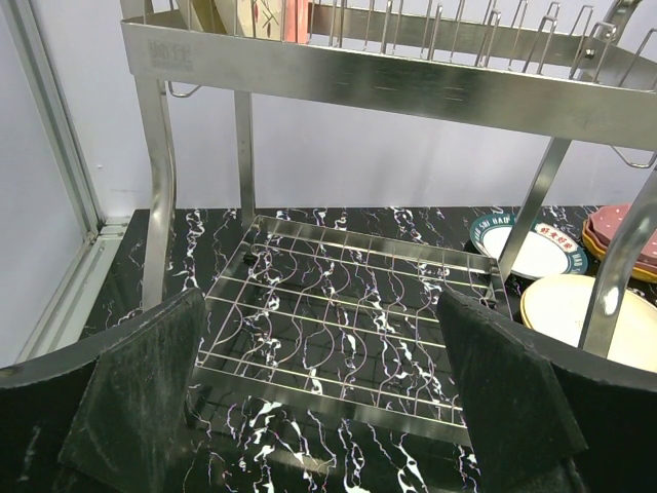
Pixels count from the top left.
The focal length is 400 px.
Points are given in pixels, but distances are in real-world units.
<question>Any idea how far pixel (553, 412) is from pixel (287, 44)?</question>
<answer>The distance from pixel (553, 412) to pixel (287, 44) is 21.9 cm.</answer>
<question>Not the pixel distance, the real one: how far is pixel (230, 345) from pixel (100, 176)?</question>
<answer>A straight line from pixel (230, 345) to pixel (100, 176) would be 41.5 cm long.</answer>
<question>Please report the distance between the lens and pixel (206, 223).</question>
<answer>The distance between the lens and pixel (206, 223) is 72.4 cm.</answer>
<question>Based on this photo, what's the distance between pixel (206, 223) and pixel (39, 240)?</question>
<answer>A straight line from pixel (206, 223) to pixel (39, 240) would be 25.1 cm long.</answer>
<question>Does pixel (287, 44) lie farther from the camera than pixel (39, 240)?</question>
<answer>No.</answer>
